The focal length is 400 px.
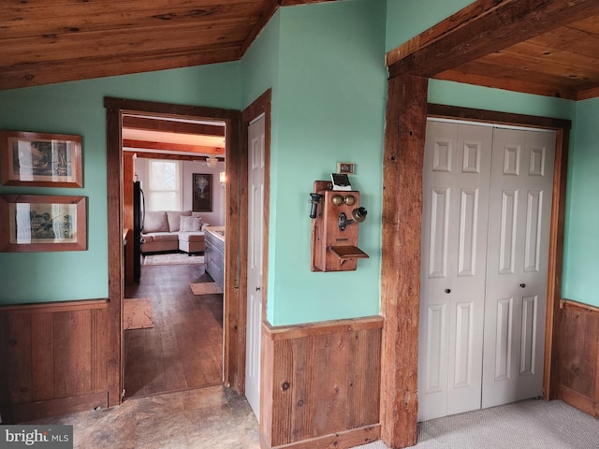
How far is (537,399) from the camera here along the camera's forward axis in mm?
2994

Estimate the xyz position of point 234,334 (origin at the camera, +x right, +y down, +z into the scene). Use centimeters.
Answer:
(-49, 84, 305)

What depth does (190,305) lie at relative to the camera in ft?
17.2

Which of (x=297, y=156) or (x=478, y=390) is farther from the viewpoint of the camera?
(x=478, y=390)

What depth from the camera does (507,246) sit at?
2.84 metres

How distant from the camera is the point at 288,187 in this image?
7.07 ft

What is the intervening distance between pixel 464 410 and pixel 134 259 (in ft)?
17.5

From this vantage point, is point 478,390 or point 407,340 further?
point 478,390

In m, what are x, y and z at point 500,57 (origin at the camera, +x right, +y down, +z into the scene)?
(1.17, -0.97, 2.34)

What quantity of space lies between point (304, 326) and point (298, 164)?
2.93 ft

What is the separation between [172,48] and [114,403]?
2.37 meters

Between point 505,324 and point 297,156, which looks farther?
point 505,324

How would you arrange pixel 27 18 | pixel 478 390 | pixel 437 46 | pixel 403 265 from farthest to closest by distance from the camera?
pixel 478 390 → pixel 403 265 → pixel 437 46 → pixel 27 18

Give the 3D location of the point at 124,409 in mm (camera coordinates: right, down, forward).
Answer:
(-1187, 1257, 2732)

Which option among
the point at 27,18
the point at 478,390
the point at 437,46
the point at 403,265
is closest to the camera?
the point at 27,18

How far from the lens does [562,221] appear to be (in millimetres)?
2955

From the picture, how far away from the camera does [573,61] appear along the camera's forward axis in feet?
7.73

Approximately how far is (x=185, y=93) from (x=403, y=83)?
4.86 feet

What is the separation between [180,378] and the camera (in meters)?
3.20

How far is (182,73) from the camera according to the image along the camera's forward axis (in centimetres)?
278

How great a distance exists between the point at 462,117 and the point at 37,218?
277 cm

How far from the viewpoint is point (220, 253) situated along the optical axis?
600cm

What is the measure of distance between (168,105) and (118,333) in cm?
160
